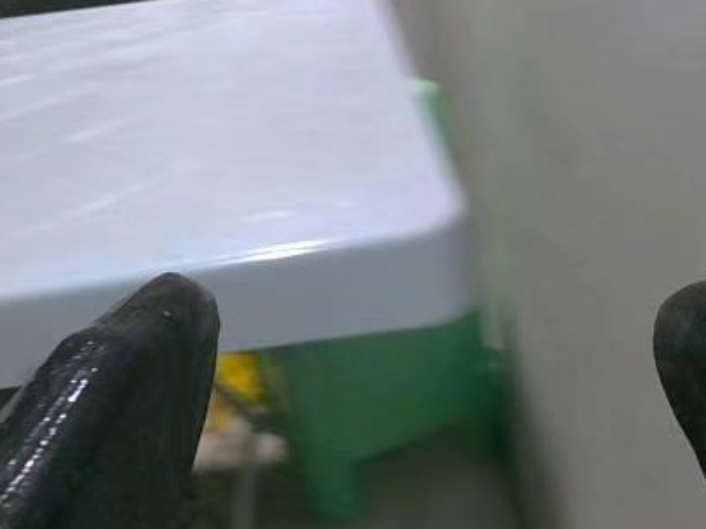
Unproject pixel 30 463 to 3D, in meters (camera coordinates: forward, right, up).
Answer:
(0.061, -0.027, -0.017)

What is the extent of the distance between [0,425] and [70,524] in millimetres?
12

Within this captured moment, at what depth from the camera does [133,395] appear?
0.230ft

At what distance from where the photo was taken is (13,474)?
2.38 inches

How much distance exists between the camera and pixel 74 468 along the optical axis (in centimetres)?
6.2

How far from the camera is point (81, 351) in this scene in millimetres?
74

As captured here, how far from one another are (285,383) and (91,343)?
82.7cm

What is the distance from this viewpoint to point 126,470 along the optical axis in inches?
2.71

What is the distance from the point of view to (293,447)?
953 millimetres

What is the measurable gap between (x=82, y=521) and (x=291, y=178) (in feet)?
0.99

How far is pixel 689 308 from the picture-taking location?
92 millimetres

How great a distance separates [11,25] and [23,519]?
90.0 cm

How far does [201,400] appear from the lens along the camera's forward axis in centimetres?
9.3

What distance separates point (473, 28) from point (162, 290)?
2.680 feet

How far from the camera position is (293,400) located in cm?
89.4

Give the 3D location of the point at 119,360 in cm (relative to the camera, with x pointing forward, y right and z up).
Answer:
(7.3, -2.4, -1.0)

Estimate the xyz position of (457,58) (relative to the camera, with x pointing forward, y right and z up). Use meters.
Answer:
(0.945, 0.140, 0.274)
